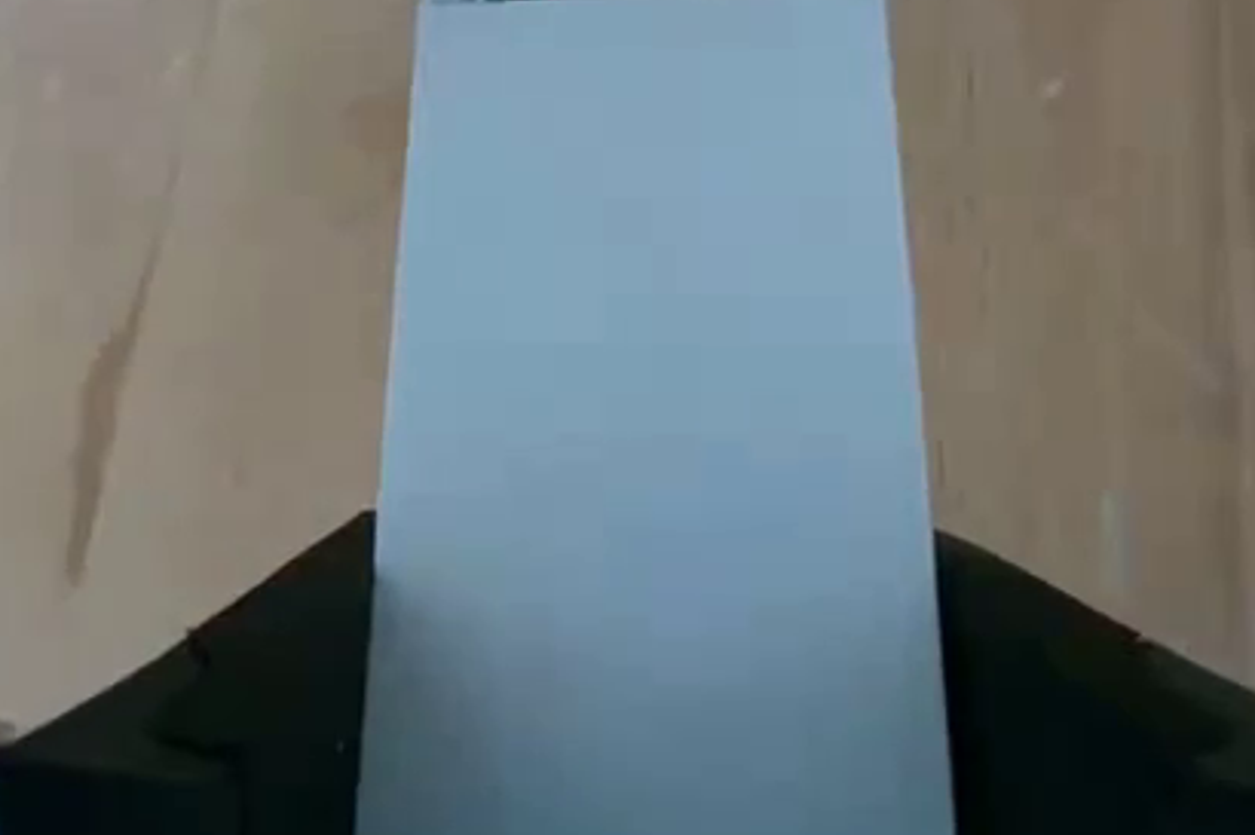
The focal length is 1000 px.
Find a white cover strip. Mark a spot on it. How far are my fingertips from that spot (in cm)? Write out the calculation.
Where the fingertips would meet: at (646, 575), depth: about 10.9 cm
White cover strip: at (647, 377), depth: about 8.7 cm
Forward = object depth - fingertip depth = 8.7 - 10.9 = -2.2 cm
Right of the fingertips: about -0.2 cm
Down from the fingertips: about -2.1 cm
Straight-line distance = sqrt(forward^2 + right^2 + down^2) = sqrt((-2.2)^2 + (-0.2)^2 + (-2.1)^2) = 3.0 cm
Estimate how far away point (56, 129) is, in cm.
16.1
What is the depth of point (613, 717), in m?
0.078
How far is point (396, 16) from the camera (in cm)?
15.9
